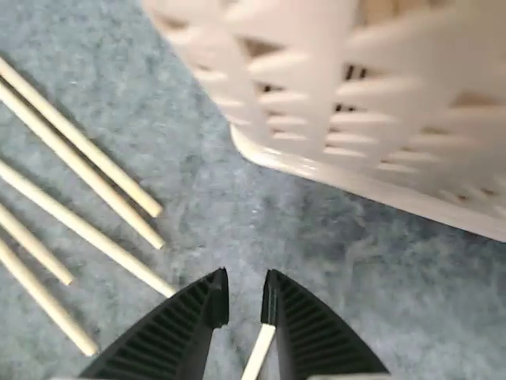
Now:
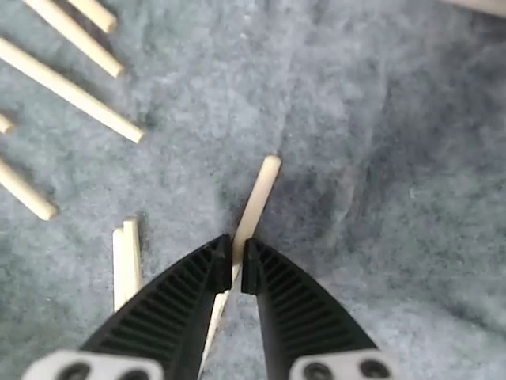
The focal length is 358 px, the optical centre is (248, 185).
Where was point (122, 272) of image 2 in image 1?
hidden
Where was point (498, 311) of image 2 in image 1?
out of view
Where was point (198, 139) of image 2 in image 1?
hidden
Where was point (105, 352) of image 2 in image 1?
on the gripper
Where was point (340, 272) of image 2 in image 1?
hidden
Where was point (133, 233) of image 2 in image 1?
hidden
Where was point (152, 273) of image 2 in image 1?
hidden
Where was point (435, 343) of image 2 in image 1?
out of view
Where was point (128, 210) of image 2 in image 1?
hidden
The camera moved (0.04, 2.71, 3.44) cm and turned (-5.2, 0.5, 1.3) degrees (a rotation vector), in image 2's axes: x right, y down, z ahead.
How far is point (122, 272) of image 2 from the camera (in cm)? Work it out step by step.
In image 1: hidden, so can't triangulate
Estimated depth ≈ 13.4 cm
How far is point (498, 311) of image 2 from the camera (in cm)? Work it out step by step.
In image 1: out of view, so can't triangulate
Estimated depth ≈ 11.7 cm
